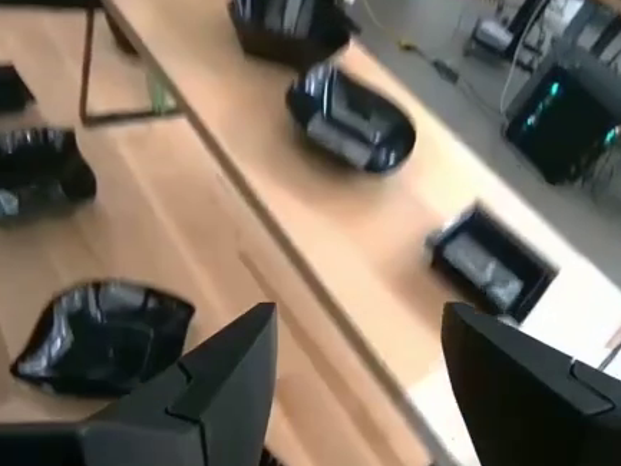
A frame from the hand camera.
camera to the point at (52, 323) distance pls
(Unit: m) Approximately 0.282 meters
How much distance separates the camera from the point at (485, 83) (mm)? Approximately 3289 millimeters
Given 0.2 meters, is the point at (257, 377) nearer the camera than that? Yes
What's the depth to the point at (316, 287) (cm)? Approximately 22.5 centimeters
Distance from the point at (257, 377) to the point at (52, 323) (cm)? Approximately 24.8 centimeters
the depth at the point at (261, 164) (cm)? Approximately 26.4 centimeters
